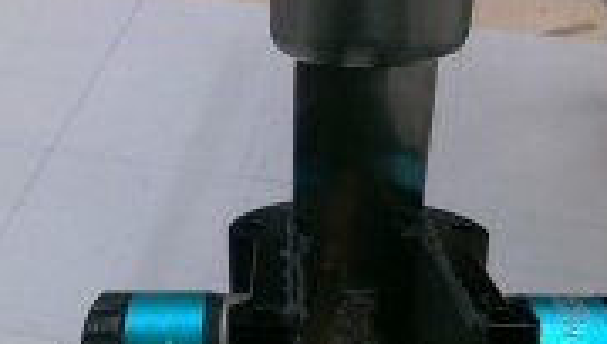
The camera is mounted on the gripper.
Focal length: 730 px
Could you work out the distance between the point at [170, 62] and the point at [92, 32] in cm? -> 7.4 cm
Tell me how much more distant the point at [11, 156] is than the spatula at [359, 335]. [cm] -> 36.1 cm
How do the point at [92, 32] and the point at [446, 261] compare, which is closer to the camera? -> the point at [446, 261]
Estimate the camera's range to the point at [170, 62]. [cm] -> 53.1 cm
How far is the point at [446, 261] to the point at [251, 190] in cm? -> 35.7 cm
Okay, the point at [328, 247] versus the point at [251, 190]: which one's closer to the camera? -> the point at [328, 247]
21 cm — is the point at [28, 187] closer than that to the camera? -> no
